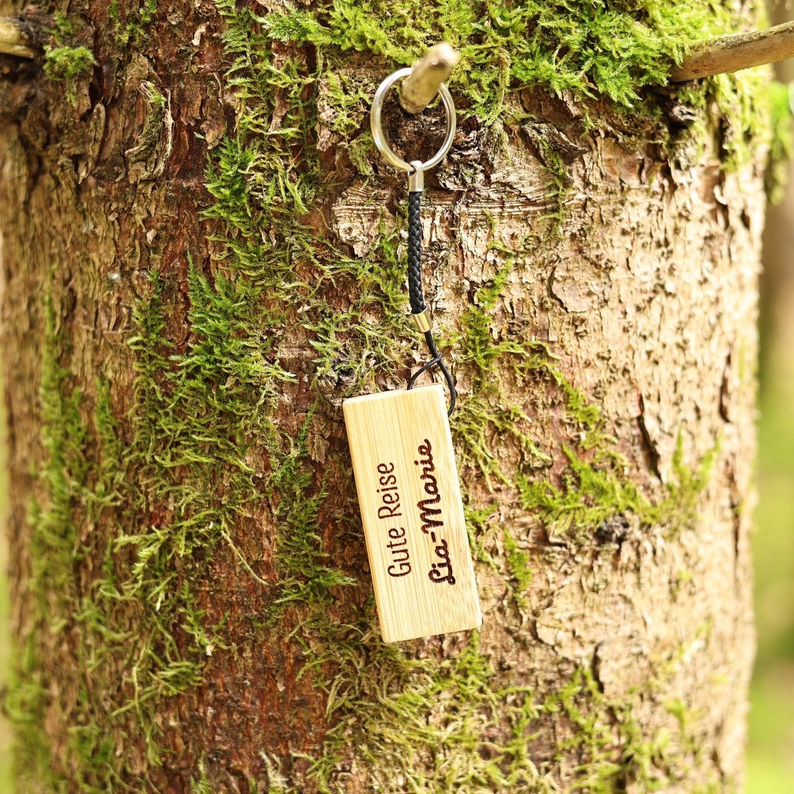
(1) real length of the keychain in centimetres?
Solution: Around 13.7 cm, longest side.
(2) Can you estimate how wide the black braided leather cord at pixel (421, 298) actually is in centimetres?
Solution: Something like 0.4 cm.
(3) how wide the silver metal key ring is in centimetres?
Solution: Close to 2.3 cm.
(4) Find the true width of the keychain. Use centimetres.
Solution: Roughly 2.4 cm.
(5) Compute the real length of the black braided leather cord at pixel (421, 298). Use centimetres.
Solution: Looks like 5.3 cm.
